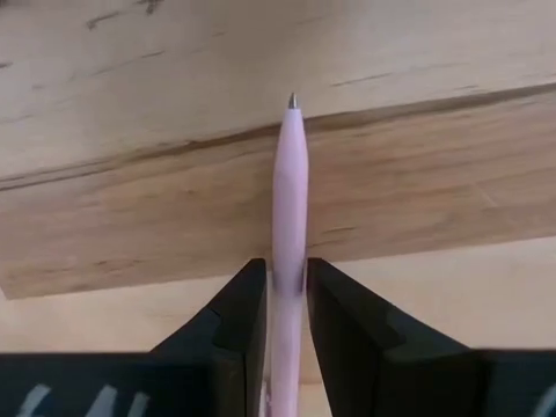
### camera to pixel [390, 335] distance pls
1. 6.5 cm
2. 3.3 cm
1.

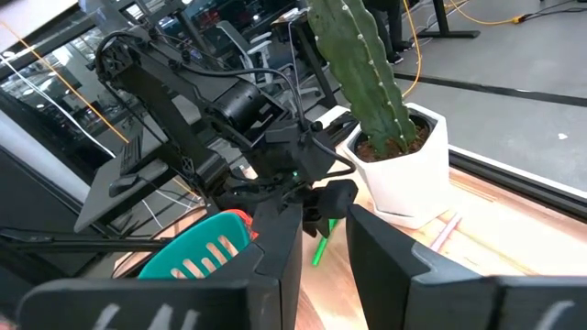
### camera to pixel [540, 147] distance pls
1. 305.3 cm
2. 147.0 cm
2.

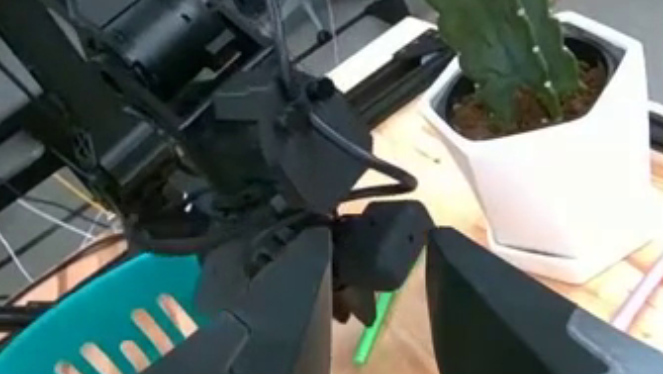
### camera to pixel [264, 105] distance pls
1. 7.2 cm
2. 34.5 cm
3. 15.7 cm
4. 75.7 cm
2.

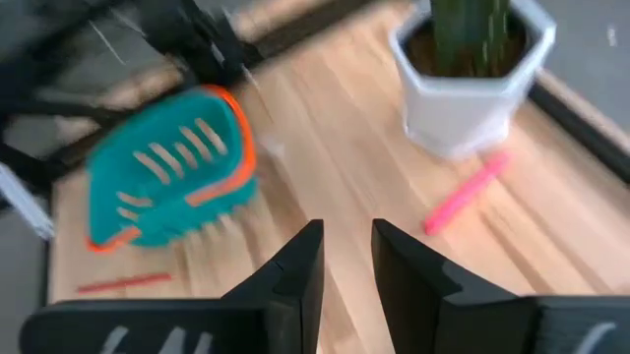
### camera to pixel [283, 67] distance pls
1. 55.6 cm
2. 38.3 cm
1.

